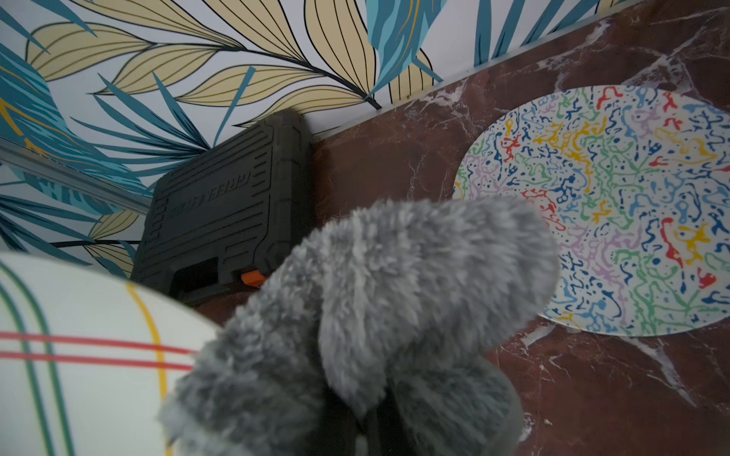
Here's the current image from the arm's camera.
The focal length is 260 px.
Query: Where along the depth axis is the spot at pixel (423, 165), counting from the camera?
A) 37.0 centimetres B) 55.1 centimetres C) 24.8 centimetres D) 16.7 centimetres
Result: A) 37.0 centimetres
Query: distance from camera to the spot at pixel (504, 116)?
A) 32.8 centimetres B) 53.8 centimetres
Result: A) 32.8 centimetres
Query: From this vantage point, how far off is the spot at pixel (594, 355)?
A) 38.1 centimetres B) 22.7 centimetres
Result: B) 22.7 centimetres
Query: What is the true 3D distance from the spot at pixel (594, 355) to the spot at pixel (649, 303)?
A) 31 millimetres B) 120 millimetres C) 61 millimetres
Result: C) 61 millimetres
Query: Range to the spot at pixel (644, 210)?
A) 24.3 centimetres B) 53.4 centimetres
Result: A) 24.3 centimetres
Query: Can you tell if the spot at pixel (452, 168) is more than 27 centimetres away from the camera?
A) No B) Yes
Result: B) Yes
